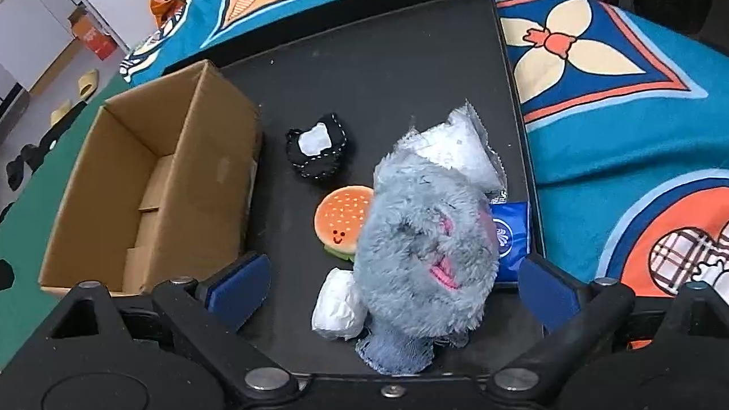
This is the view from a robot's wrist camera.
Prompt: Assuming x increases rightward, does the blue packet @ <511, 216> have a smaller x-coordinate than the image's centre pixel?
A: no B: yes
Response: A

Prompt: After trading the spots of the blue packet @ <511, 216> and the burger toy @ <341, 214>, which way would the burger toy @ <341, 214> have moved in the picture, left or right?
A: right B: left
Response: A

